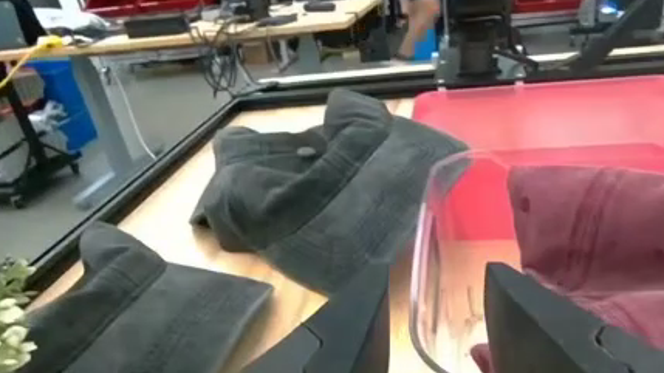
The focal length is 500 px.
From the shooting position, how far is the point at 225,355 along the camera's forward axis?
11.29 inches

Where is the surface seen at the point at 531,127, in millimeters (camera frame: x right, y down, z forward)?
(214, -63, 517)

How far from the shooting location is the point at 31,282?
16.66 inches

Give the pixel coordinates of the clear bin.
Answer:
(427, 253)

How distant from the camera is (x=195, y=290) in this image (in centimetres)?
33.3

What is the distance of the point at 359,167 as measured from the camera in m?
0.38

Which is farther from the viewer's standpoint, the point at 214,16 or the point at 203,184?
the point at 214,16

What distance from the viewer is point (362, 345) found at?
69mm

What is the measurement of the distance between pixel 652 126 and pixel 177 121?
10.288 feet

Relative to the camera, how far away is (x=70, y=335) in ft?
0.99

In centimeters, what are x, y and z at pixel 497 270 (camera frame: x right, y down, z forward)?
(3.3, 1.6, 9.5)

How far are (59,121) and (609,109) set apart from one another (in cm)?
333.7

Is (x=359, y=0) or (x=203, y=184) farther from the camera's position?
(x=359, y=0)

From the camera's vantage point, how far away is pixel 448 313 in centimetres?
32.1

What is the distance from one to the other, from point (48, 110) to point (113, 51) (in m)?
1.07

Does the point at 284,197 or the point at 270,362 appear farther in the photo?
the point at 284,197

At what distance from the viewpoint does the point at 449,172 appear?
33.8 centimetres

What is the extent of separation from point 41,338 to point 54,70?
336.1 centimetres
